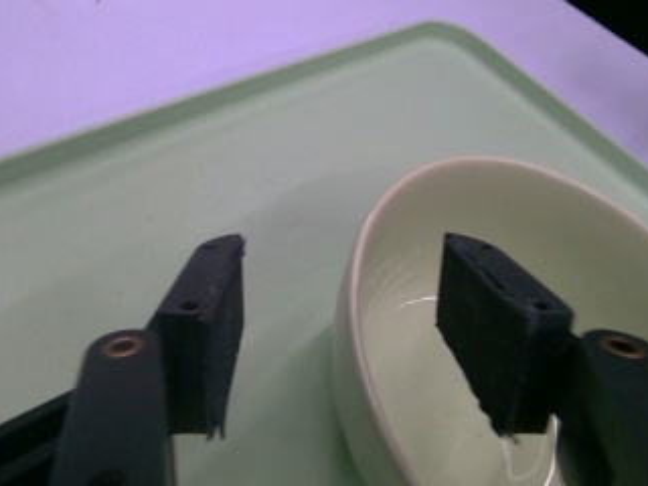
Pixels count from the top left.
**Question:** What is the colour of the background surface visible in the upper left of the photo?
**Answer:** The background surface appears pale purple.

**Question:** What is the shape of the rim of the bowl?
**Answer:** The rim of the bowl is rounded and curved.

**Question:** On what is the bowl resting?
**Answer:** On a pale green tray

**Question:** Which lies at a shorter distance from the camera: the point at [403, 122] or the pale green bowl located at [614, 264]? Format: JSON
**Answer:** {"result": "pale green bowl located at [614, 264]"}

